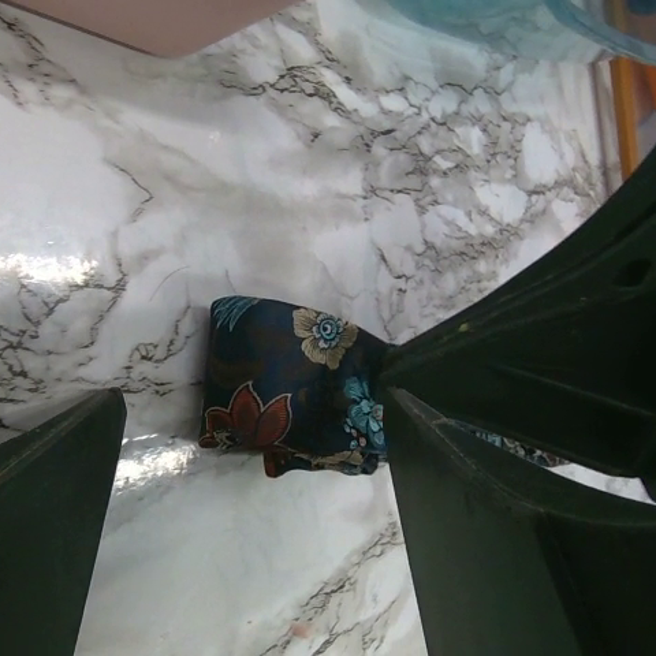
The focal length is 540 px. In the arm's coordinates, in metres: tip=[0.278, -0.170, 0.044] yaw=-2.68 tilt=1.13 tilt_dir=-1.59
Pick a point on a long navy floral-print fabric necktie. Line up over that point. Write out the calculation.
Long navy floral-print fabric necktie: at (291, 369)
Spot straight below the gripper: (215, 399)
Offset right in the image ≈ 0.016 m
Offset up in the image ≈ 0.009 m
Image right, in the arm's axes = (cos(yaw), sin(yaw)) = (cos(-2.68), sin(-2.68)) = (-0.895, -0.445)
Image up, in the arm's axes = (-sin(yaw), cos(yaw)) = (0.445, -0.895)
Move = offset right * image right + offset up * image up = 0.016 * (-0.895, -0.445) + 0.009 * (0.445, -0.895) = (-0.010, -0.015) m
Goal = tip + move = (0.278, -0.170) + (-0.010, -0.015) = (0.268, -0.185) m
Distance to move = sqrt((-0.010)^2 + (-0.015)^2) = 0.018 m
Already lined up (within 0.02 m)? 0.018 < 0.02, so yes
